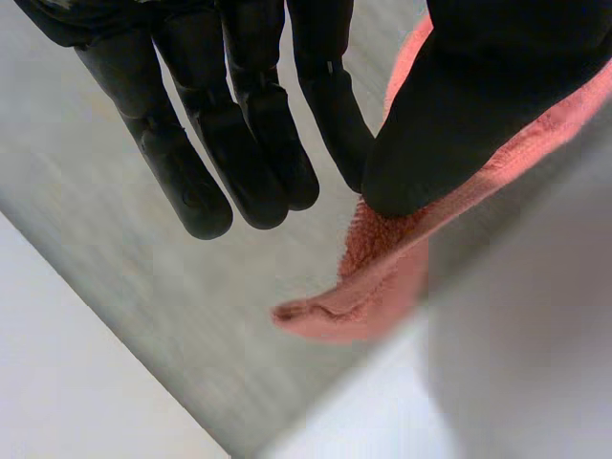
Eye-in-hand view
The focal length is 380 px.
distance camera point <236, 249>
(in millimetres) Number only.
597

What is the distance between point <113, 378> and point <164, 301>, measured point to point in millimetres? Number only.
128

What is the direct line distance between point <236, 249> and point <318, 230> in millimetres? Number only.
134

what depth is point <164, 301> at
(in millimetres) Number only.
592

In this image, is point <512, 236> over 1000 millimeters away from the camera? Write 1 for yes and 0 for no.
0

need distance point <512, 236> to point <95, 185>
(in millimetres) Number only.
657

